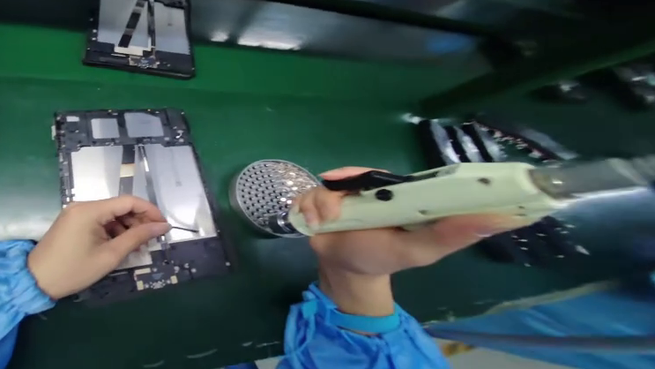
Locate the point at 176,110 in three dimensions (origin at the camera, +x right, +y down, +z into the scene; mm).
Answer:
(-150, -112, 293)

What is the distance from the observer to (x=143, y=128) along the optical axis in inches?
10.20

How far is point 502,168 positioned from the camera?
20.5cm

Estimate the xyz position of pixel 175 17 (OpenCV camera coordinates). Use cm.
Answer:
(-18.7, -33.4, 35.1)

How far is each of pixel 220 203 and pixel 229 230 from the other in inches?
1.45

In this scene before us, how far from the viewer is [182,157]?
0.28 metres

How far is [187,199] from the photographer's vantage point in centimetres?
27.1

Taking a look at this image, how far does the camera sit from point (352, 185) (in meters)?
0.24

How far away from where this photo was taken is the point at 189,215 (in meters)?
0.27

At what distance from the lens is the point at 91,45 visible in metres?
0.24

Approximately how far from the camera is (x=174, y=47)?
0.33m

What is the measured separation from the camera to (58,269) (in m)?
0.14

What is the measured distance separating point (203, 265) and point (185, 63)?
334 millimetres

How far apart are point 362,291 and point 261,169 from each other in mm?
172

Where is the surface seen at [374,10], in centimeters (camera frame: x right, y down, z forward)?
(13.3, -62.2, 88.8)
